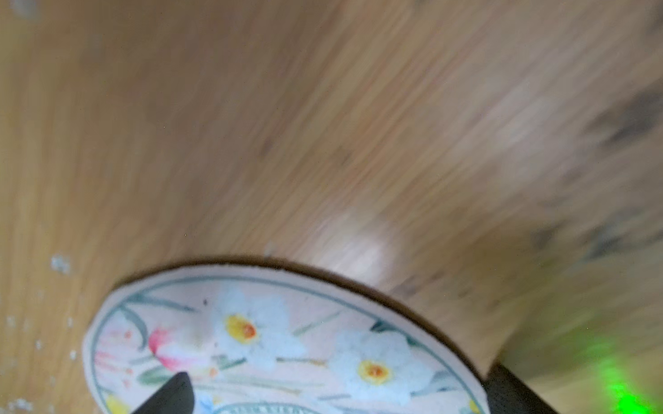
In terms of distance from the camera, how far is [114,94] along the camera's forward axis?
0.071 meters

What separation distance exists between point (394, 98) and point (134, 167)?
67 millimetres

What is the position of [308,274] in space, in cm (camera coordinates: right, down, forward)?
(-0.6, 1.7, 8.2)

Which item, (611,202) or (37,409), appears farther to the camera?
(37,409)

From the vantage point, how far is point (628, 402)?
85mm

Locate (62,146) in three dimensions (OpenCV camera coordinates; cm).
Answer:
(-7.1, -1.5, 8.0)

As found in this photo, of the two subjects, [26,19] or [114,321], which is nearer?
[26,19]

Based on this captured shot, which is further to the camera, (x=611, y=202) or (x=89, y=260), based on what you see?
(x=89, y=260)

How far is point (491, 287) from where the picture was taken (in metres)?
0.075

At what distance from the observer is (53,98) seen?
0.074 metres

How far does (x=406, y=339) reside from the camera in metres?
0.086

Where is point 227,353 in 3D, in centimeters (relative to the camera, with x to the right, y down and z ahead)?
(-3.6, 4.7, 10.3)

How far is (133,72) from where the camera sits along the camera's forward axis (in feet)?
0.223

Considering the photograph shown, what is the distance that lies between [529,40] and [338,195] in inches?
1.77

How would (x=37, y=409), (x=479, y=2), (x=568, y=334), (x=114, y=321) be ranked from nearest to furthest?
1. (x=479, y=2)
2. (x=568, y=334)
3. (x=114, y=321)
4. (x=37, y=409)

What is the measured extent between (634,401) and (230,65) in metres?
0.134

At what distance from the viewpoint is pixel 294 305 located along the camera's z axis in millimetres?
87

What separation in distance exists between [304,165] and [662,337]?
9.7 centimetres

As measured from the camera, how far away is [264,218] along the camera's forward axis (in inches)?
3.08

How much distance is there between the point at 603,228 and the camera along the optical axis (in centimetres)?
6.5

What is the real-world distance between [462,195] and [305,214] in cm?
3.7

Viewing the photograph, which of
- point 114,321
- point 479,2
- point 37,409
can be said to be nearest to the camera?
point 479,2

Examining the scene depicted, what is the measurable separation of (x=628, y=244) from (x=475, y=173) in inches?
1.47
